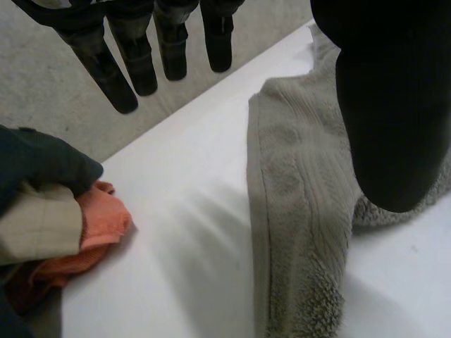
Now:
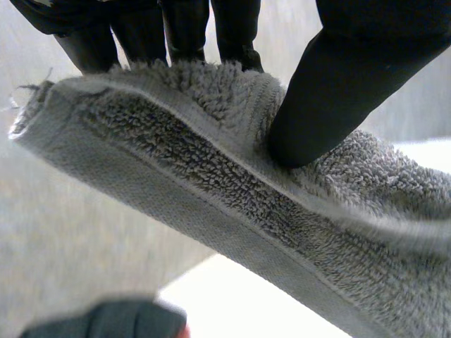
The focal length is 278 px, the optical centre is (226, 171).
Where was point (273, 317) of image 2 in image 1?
[205, 161]
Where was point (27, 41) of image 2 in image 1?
out of view
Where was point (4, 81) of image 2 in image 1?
out of view
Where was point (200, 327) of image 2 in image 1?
[122, 191]
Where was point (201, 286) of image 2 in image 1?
[131, 158]
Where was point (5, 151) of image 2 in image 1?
out of view
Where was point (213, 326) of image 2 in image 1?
[136, 186]
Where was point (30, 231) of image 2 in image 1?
out of view
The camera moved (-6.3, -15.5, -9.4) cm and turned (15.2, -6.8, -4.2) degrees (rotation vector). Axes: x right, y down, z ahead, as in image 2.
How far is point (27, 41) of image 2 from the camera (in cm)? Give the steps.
Match in image 1: out of view, so can't triangulate
Depth ≈ 54.9 cm
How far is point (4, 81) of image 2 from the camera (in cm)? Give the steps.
Match in image 1: out of view, so can't triangulate
Depth ≈ 54.4 cm
